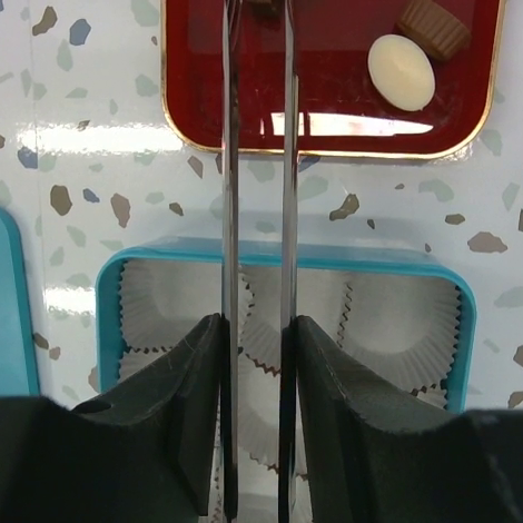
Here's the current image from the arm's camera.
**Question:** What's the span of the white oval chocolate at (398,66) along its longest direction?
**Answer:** 4.0 centimeters

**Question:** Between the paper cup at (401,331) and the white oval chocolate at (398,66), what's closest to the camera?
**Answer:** The white oval chocolate

